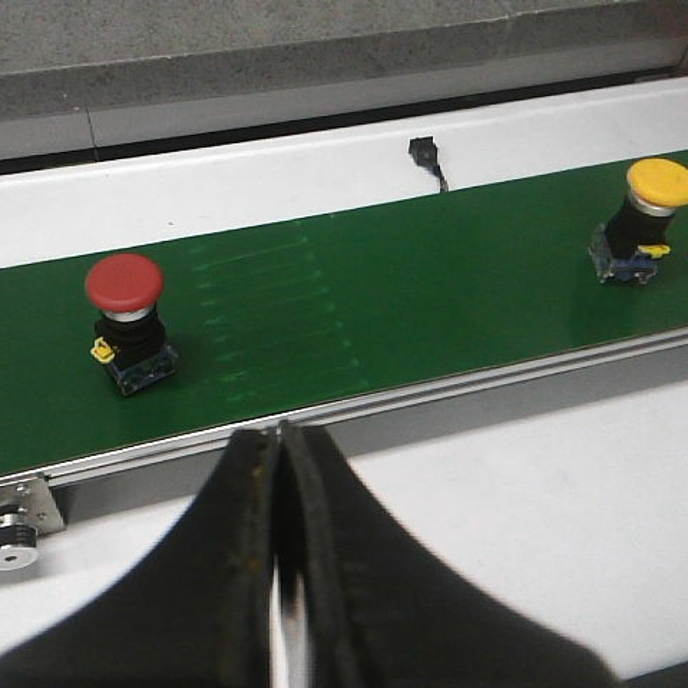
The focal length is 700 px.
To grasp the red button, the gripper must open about 0.036 metres.
